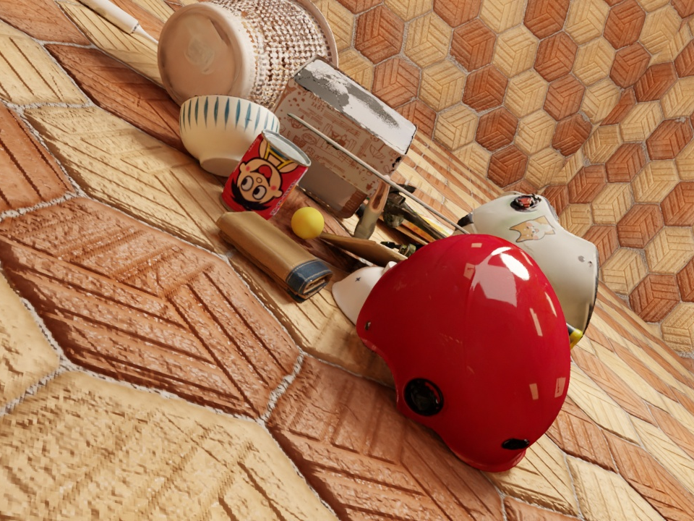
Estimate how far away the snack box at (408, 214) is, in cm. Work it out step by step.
Edge pixels: (389, 193), (441, 238)
Real size ~ 12.0 cm
Size in the image = sqrt((441 - 389)**2 + (238 - 193)**2) = 69 px
Focal length ~ 660 px
Depth = focal length * real size / size in the image = 660 * 12.0 / 69 = 114.8 cm
